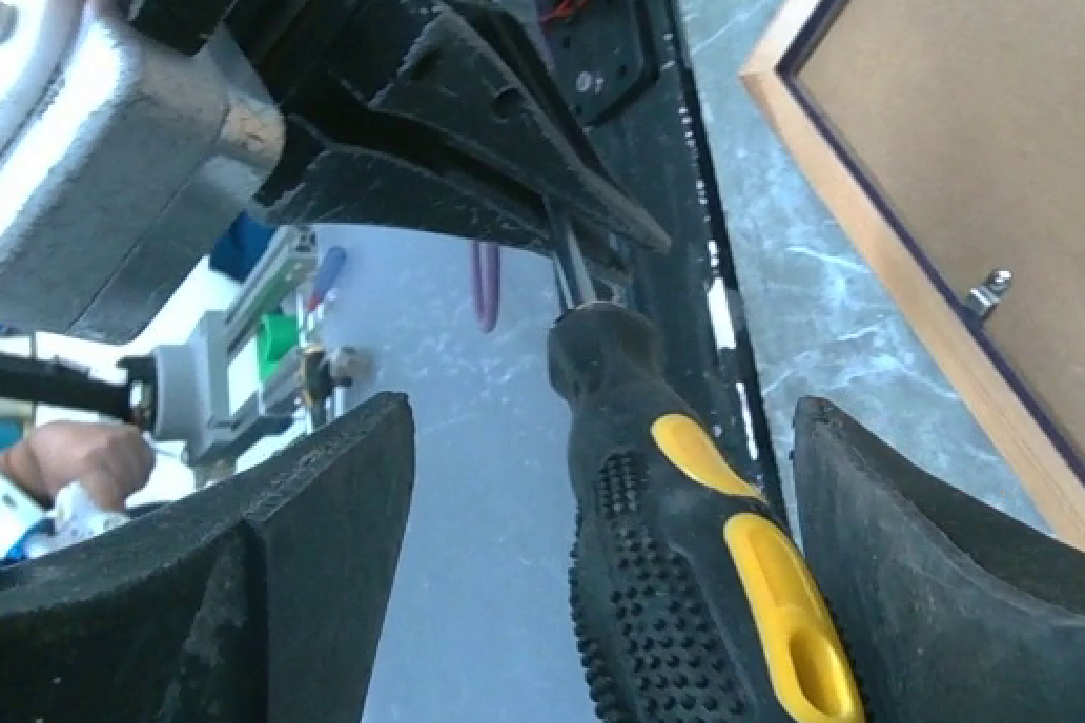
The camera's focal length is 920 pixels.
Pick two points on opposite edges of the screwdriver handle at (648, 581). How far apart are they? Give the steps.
Physical size ~ 2.7 cm
Edges: (572, 605), (789, 540)
Apparent size = sqrt((789 - 572)**2 + (605 - 540)**2) = 227 px
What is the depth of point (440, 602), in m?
0.59
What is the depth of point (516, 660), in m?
0.51
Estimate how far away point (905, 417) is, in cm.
30.7
